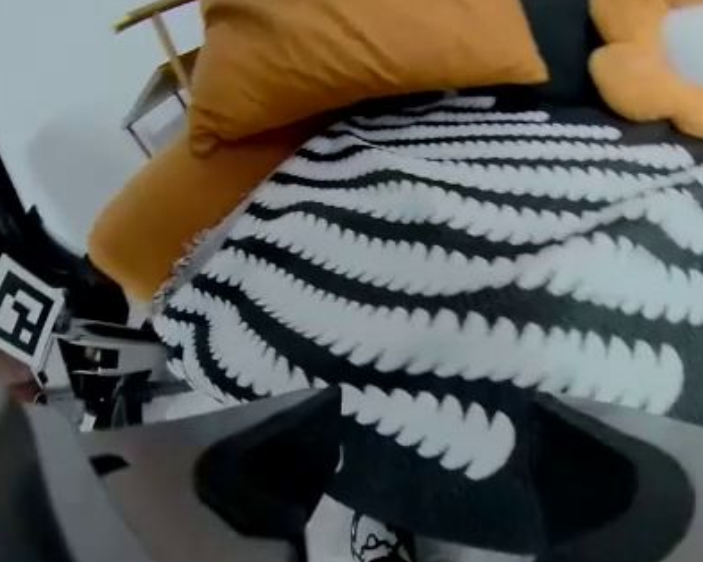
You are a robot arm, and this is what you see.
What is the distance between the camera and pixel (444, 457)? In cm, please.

11.5 centimeters.

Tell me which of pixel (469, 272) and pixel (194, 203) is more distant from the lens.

Pixel (194, 203).

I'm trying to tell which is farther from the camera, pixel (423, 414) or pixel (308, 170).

Pixel (308, 170).

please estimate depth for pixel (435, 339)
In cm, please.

15.3 centimeters.

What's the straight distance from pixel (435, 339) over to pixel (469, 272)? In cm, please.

5.1 centimeters.

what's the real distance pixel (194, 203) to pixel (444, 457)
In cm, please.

46.0 centimeters.

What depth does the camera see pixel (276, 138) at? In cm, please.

45.0 centimeters.

